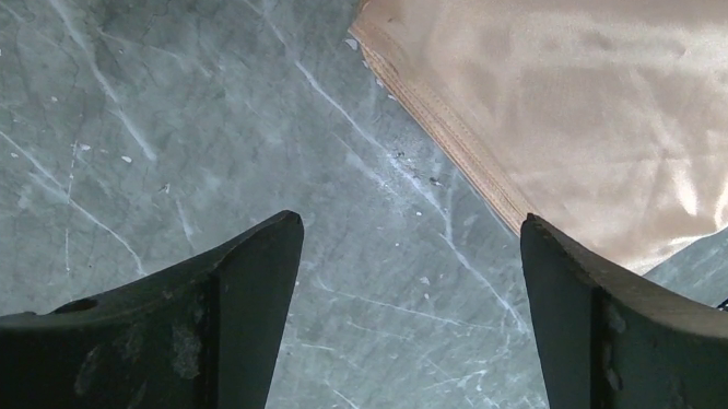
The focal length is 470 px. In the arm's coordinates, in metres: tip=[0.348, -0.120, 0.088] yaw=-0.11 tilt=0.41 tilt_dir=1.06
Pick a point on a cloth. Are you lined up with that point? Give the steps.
Cloth: at (631, 48)
Where the gripper would land: (388, 120)
Error right in the picture ~ 0.115 m
Error up in the picture ~ 0.029 m
Picture right, in the arm's axes = (cos(yaw), sin(yaw)) = (cos(-0.11), sin(-0.11)) = (0.994, -0.110)
Picture up, in the arm's axes = (-sin(yaw), cos(yaw)) = (0.110, 0.994)
Move = error right * picture right + error up * picture up = 0.115 * (0.994, -0.110) + 0.029 * (0.110, 0.994) = (0.118, 0.016) m
Target = tip + move = (0.348, -0.120) + (0.118, 0.016) = (0.466, -0.104) m
Distance to move = sqrt(0.118**2 + 0.016**2) = 0.119 m
Lined up (within 0.02 m)? 0.119 >= 0.02, so no
